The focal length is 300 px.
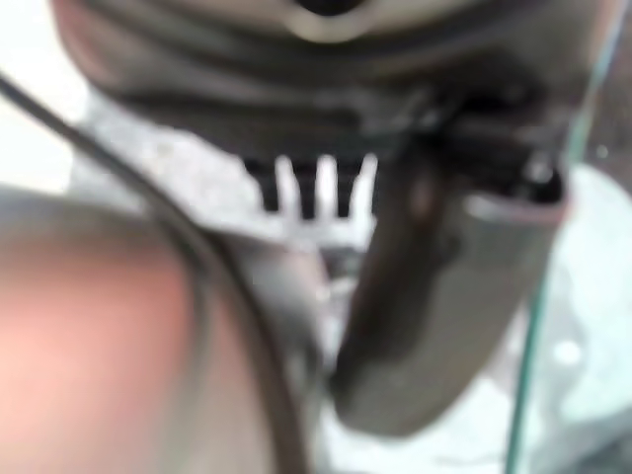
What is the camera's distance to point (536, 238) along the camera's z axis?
0.052 metres

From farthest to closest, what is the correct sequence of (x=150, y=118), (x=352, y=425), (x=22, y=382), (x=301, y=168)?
(x=301, y=168), (x=352, y=425), (x=150, y=118), (x=22, y=382)

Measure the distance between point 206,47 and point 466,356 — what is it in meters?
0.076

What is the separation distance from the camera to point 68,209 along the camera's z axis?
0.058m

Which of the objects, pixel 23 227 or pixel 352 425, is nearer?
pixel 23 227

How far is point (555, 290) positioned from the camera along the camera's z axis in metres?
0.543

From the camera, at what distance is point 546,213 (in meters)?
0.051

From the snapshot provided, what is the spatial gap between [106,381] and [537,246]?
72 mm

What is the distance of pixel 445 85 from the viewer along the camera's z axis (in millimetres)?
49

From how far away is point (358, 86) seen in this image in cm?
4.9

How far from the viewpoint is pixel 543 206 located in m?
0.051

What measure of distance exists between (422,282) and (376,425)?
0.051m

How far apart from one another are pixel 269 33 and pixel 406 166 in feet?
0.110

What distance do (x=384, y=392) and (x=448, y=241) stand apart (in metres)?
0.046

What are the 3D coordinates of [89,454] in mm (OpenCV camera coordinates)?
(-31, 26, 38)

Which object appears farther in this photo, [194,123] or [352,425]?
[352,425]

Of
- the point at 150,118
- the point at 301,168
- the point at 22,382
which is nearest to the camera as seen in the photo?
the point at 22,382

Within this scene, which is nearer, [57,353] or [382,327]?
[57,353]

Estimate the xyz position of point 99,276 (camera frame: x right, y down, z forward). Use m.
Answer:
(-0.038, 0.005, 0.049)

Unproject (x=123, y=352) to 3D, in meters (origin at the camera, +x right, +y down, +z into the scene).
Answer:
(-0.031, 0.015, 0.045)

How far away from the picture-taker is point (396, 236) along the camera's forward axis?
0.206ft

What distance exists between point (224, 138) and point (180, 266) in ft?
0.099

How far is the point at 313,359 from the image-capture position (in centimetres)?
8.1
